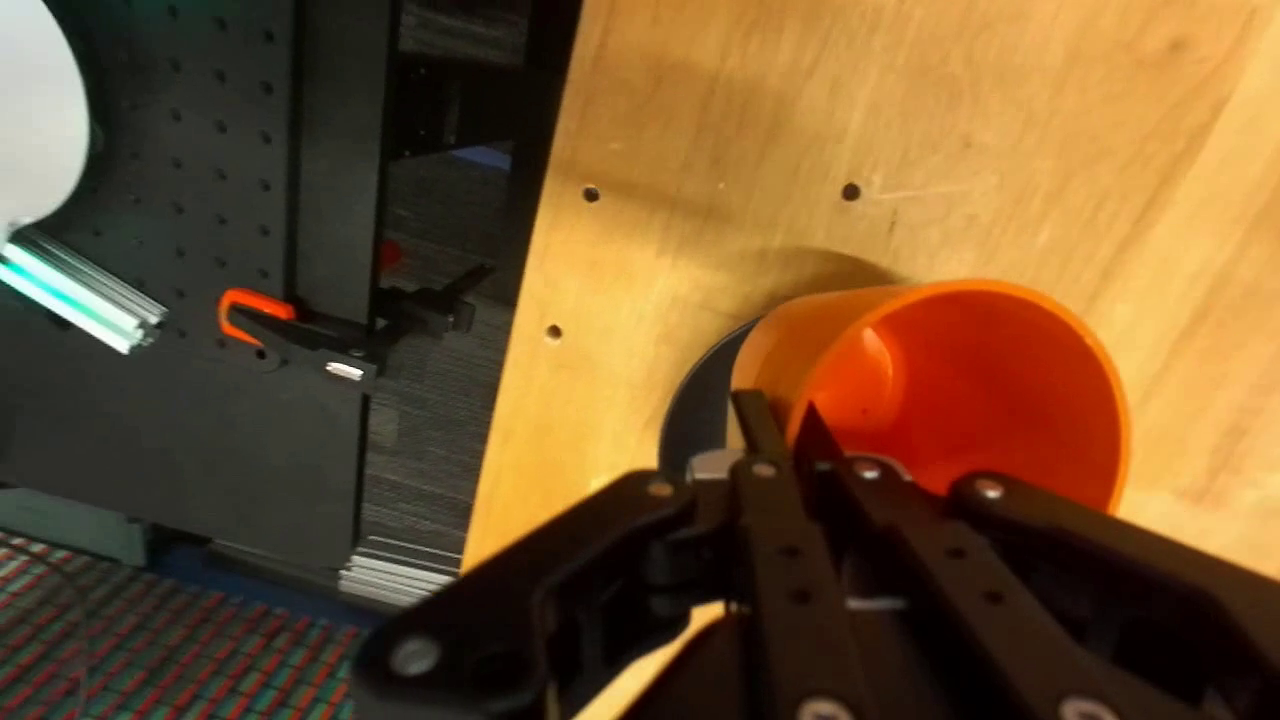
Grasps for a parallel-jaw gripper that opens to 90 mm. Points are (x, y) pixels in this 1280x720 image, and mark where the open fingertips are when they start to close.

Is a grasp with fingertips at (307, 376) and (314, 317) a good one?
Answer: Yes

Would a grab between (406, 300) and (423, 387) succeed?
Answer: No

